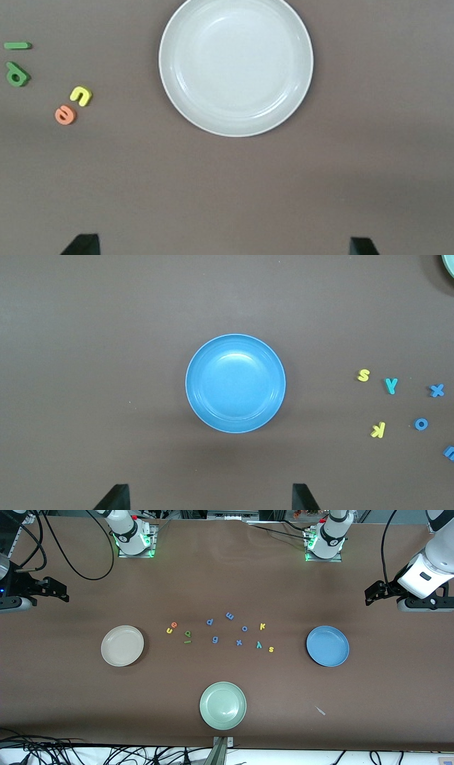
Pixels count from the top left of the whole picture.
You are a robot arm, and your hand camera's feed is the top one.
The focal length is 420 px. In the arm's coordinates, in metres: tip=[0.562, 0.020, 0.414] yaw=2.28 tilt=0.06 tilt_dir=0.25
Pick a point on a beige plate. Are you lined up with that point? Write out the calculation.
Beige plate: pixel (235, 58)
Going straight down, the gripper lands at: (253, 85)
Offset right in the picture ≈ -0.023 m
Offset up in the picture ≈ 0.037 m
Picture right, in the arm's axes = (cos(yaw), sin(yaw)) = (cos(2.28), sin(2.28)) = (-0.651, 0.759)
Picture up, in the arm's axes = (-sin(yaw), cos(yaw)) = (-0.759, -0.651)
Move = offset right × picture right + offset up × picture up = -0.023 × (-0.651, 0.759) + 0.037 × (-0.759, -0.651) = (-0.013, -0.042) m
Target = tip + move = (0.562, 0.020) + (-0.013, -0.042) = (0.549, -0.022) m
Distance to move = √((-0.013)² + (-0.042)²) = 0.044 m
Lined up (within 0.02 m)? 0.044 ≥ 0.02, so no
